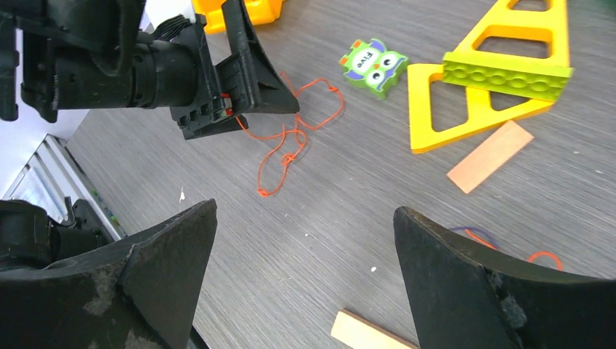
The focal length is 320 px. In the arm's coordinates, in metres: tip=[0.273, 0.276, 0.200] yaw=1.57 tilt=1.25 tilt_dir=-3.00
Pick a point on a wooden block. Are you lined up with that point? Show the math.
Wooden block: pixel (510, 137)
Spot straight below the gripper: (382, 250)
Offset right in the picture: about 0.125 m
Offset up in the picture: about 0.091 m
Picture right, in the arm's axes = (cos(yaw), sin(yaw)) = (cos(1.57), sin(1.57)) = (0.001, 1.000)
Picture up, in the arm's axes = (-sin(yaw), cos(yaw)) = (-1.000, 0.001)
Move = offset right * picture right + offset up * picture up = 0.125 * (0.001, 1.000) + 0.091 * (-1.000, 0.001) = (-0.091, 0.125) m
Target = tip + move = (0.273, 0.276) + (-0.091, 0.125) = (0.182, 0.401) m
Length of the move = sqrt((-0.091)^2 + 0.125^2) = 0.155 m
Lined up (within 0.02 m)? 0.155 >= 0.02, so no
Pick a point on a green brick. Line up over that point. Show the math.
Green brick: pixel (501, 74)
Spot straight below the gripper: (382, 250)
Offset right in the picture: about 0.123 m
Offset up in the picture: about 0.137 m
Picture right, in the arm's axes = (cos(yaw), sin(yaw)) = (cos(1.57), sin(1.57)) = (0.001, 1.000)
Picture up, in the arm's axes = (-sin(yaw), cos(yaw)) = (-1.000, 0.001)
Move = offset right * picture right + offset up * picture up = 0.123 * (0.001, 1.000) + 0.137 * (-1.000, 0.001) = (-0.137, 0.123) m
Target = tip + move = (0.273, 0.276) + (-0.137, 0.123) = (0.136, 0.399) m
Length of the move = sqrt((-0.137)^2 + 0.123^2) = 0.184 m
Lined up before moving (within 0.02 m)? 0.184 >= 0.02, so no
